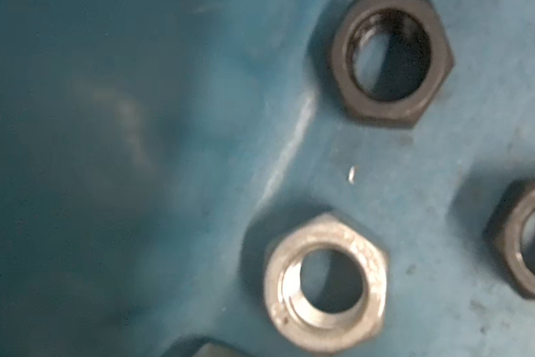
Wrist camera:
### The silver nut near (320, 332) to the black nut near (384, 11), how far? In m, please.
0.057 m

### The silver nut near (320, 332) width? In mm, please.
25 mm

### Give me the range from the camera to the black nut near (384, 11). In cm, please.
8.0 cm

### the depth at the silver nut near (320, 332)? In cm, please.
9.0 cm

